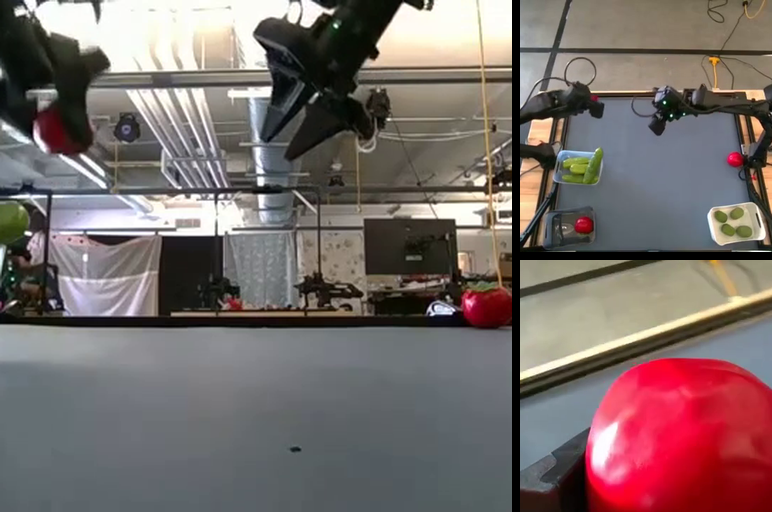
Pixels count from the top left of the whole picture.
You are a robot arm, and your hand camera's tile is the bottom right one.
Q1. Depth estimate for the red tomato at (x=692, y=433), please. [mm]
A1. 58

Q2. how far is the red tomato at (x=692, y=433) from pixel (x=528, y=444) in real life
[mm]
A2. 336

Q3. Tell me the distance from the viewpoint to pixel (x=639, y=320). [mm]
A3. 1537

